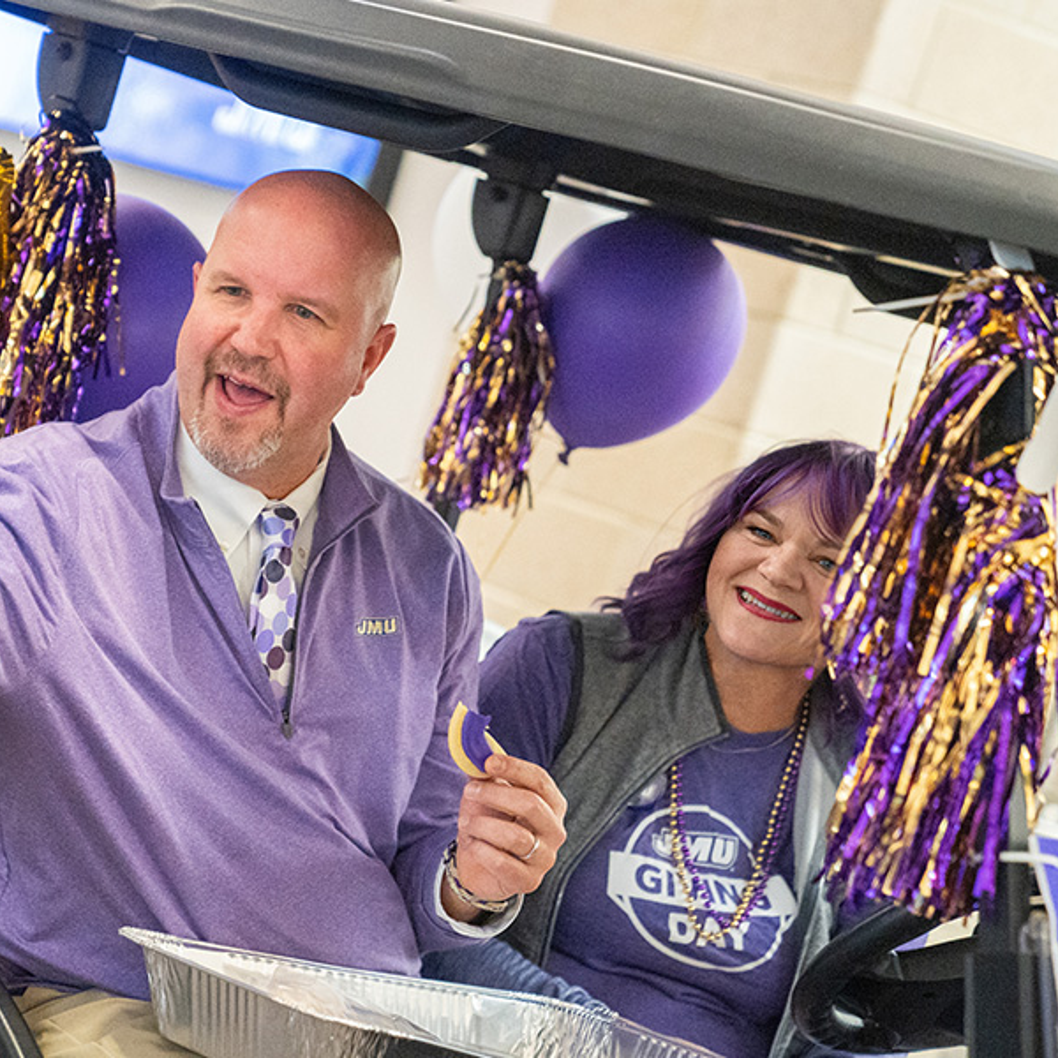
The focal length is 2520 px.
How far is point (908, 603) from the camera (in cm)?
202.3
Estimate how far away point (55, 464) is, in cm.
228.3
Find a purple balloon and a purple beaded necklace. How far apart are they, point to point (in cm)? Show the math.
Purple balloon: at (639, 330), depth ≈ 271.4 cm
Purple beaded necklace: at (757, 857), depth ≈ 269.5 cm
Offset in the image plane ≈ 57.9 cm
Depth offset = 271.4 - 269.5 = 1.9 cm
Total distance = √(offset in the image plane² + depth offset²) = √(57.9² + 1.9²) = 57.9 cm
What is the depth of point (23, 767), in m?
2.234
